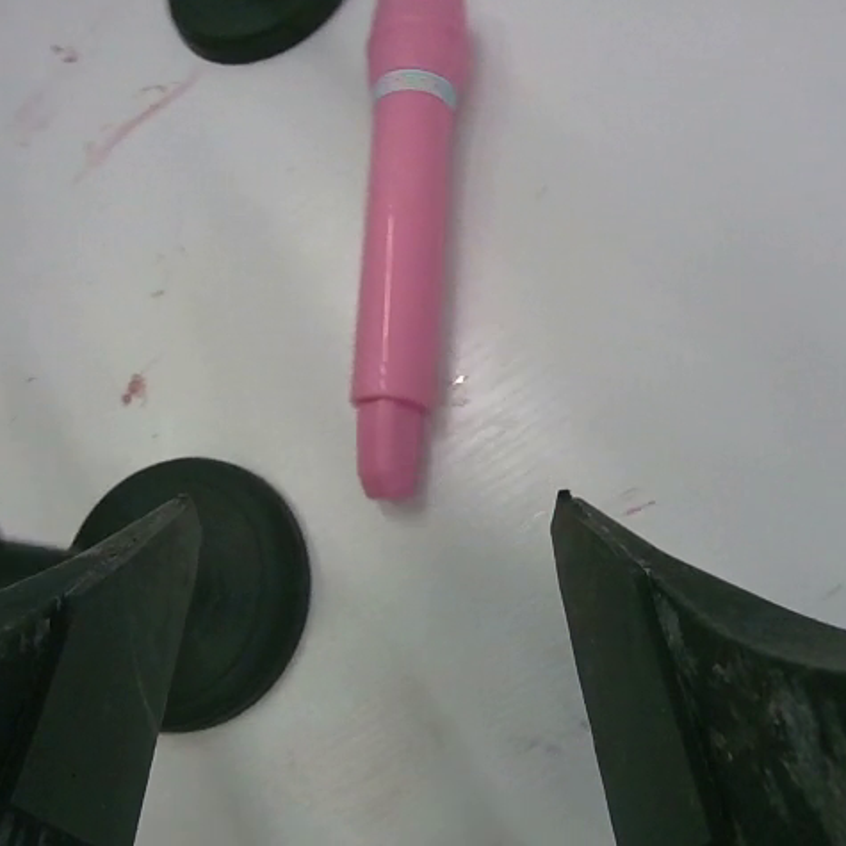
> how far do the fingers have to go forward to get to the pink microphone seen at 421,43
Answer in millimetres. Digits only.
228
> The pink microphone seen at 421,43 left of the gripper?
No
